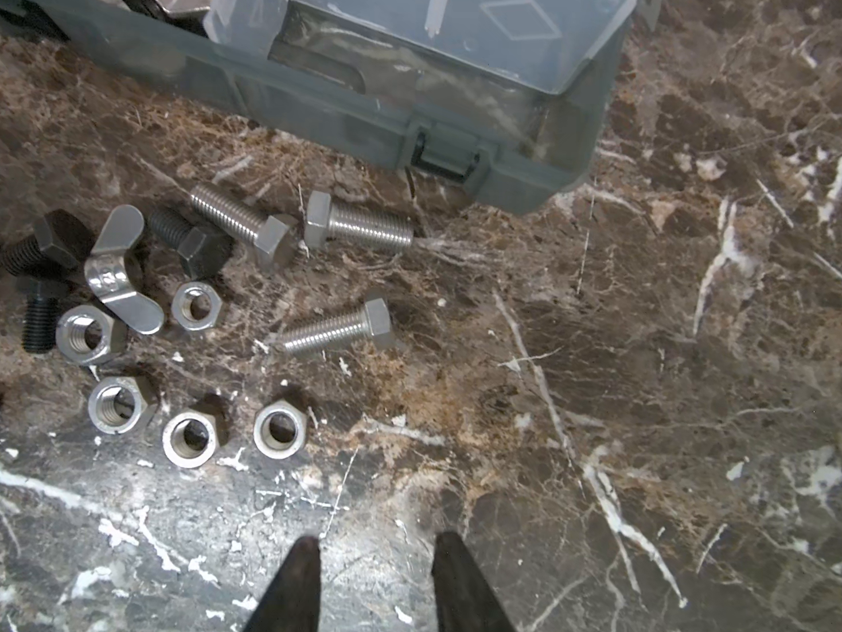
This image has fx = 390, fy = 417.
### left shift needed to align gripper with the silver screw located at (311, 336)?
Yes

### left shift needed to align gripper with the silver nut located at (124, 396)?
Yes

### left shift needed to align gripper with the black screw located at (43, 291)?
Yes

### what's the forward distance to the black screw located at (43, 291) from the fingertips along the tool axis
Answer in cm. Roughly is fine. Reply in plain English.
For the fingertips to be even with the black screw located at (43, 291), the arm must advance 10 centimeters.

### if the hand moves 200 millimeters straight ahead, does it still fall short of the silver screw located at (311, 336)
No

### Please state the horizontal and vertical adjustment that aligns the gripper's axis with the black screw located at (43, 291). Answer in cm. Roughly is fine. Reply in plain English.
The in-plane displacement from the gripper axis to the black screw located at (43, 291) amounts to 15 centimeters left and 3 centimeters up.

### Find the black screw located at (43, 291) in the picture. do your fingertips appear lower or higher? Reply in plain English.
In the picture, the fingertips appear lower than the black screw located at (43, 291).

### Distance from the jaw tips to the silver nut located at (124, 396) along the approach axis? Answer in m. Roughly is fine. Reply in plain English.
The forward offset of the silver nut located at (124, 396) from the gripper's fingertips along the tool axis is 0.09 meters.

